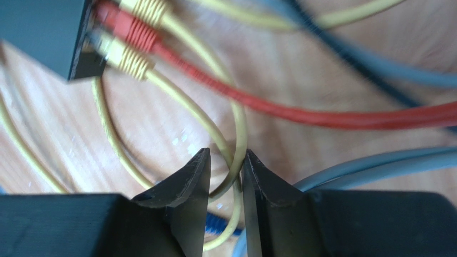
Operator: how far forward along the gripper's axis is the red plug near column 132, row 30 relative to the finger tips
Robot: The approach depth from the fingertips to the red plug near column 132, row 30 is about 0.032 m.
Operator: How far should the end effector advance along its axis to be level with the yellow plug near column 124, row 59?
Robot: Measured along the approach axis, the fingertips are short of the yellow plug near column 124, row 59 by 0.024 m.
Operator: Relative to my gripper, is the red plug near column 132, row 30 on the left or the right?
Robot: The lateral correction needed for the red plug near column 132, row 30 is to the left.
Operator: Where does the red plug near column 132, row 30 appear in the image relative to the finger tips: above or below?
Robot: The red plug near column 132, row 30 appears above the finger tips in the image.
